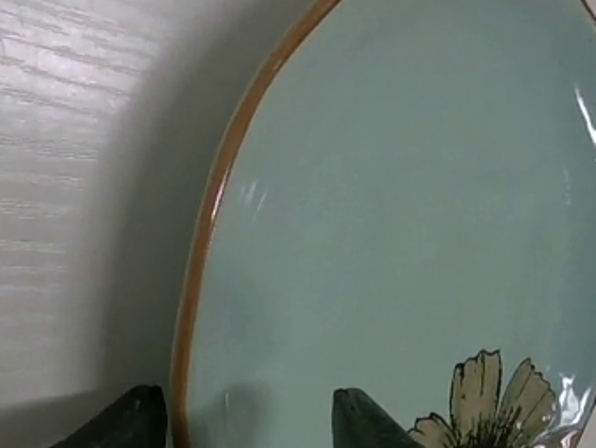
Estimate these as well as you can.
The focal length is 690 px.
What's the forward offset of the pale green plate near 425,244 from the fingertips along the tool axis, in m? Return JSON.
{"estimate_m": 0.051}

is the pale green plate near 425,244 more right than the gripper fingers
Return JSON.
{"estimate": true}

